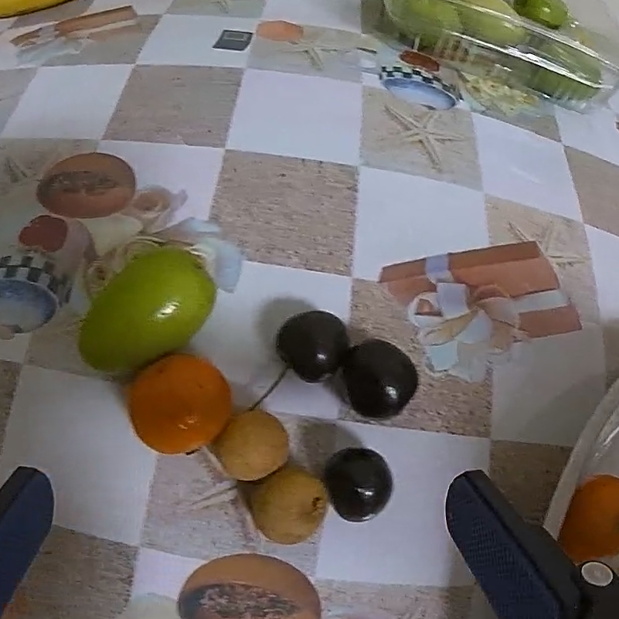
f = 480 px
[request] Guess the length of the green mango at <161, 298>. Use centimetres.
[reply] 5.4
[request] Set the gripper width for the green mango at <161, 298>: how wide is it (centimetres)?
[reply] 3.5
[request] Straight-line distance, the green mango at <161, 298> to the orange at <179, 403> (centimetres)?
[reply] 3.7
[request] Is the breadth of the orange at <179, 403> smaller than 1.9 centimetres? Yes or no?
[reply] No.
